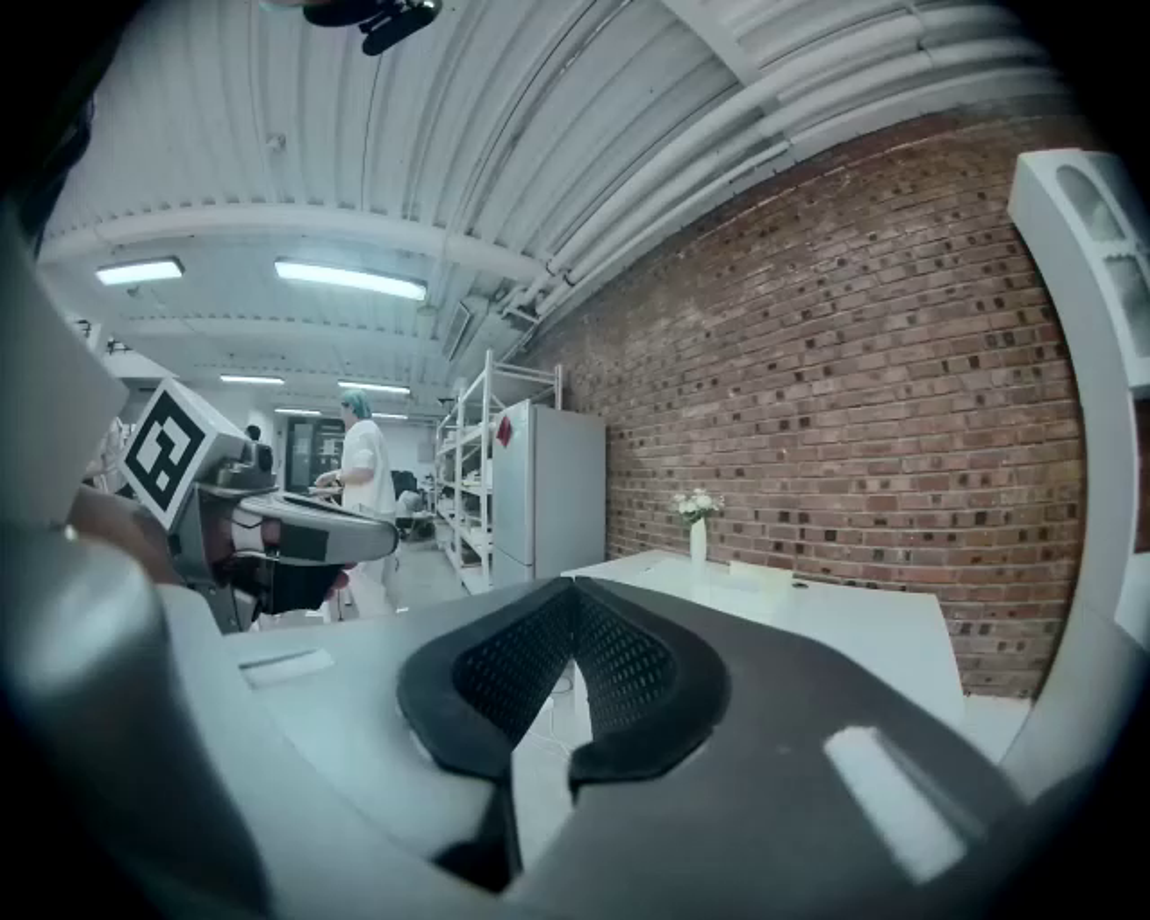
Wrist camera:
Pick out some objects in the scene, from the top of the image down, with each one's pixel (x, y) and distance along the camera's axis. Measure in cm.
white refrigerator: [548, 466], 138.6 cm
white shelf unit: [464, 486], 221.3 cm
white flower bouquet: [694, 507], 105.8 cm
white vase: [698, 530], 111.6 cm

